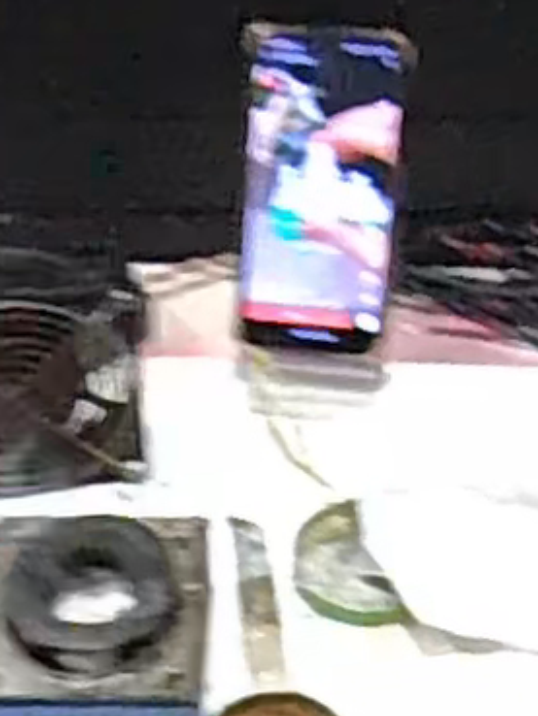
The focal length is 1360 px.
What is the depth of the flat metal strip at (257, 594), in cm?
59.7
